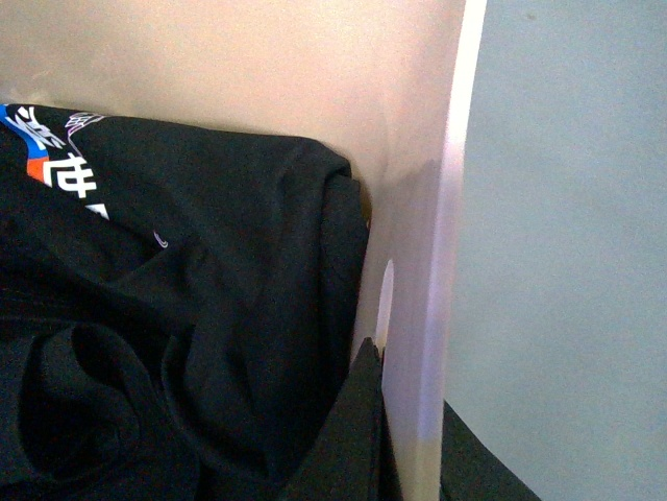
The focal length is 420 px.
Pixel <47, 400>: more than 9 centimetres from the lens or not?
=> yes
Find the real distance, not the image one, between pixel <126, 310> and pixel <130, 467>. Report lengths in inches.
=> 3.1 inches
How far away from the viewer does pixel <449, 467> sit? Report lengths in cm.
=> 6.2 centimetres
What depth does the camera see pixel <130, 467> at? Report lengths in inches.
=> 7.7 inches
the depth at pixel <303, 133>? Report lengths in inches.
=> 8.0 inches
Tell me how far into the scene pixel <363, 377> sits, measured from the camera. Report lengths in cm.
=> 8.2 centimetres
